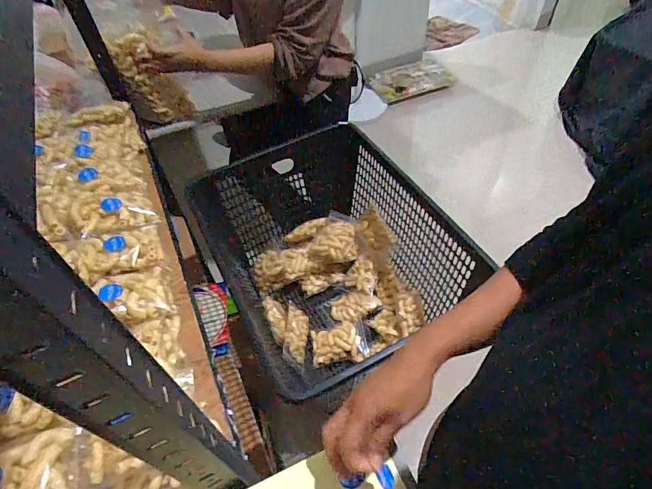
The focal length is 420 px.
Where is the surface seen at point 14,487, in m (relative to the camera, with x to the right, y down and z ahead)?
(-0.278, 0.218, 0.372)

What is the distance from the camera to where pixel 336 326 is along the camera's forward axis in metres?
0.921

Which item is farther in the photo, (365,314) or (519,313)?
(365,314)

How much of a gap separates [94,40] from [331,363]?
31.00 inches

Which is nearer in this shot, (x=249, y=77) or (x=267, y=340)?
(x=267, y=340)

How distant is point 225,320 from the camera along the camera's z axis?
970 mm

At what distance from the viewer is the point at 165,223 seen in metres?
0.662

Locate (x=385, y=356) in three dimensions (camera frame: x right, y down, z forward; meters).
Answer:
(0.087, 0.163, 0.602)

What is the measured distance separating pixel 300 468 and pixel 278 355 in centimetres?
42.7

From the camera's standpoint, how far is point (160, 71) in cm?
92.4

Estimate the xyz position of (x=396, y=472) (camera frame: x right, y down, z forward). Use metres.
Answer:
(0.074, 0.240, 0.433)

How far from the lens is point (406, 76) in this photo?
1.938m

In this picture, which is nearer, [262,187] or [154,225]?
[154,225]

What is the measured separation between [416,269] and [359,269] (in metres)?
0.137

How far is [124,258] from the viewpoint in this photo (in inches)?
22.52

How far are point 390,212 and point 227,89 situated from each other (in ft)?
1.636

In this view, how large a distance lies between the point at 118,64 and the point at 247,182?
35.3cm

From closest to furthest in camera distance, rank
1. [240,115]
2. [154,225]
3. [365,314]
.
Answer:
1. [154,225]
2. [365,314]
3. [240,115]

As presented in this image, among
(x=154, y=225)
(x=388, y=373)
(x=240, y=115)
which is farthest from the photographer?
(x=240, y=115)

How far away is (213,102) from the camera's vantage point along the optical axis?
3.464ft

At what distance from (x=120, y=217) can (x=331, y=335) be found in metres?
0.486

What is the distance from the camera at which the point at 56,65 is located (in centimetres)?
97.7

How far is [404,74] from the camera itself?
6.351 ft
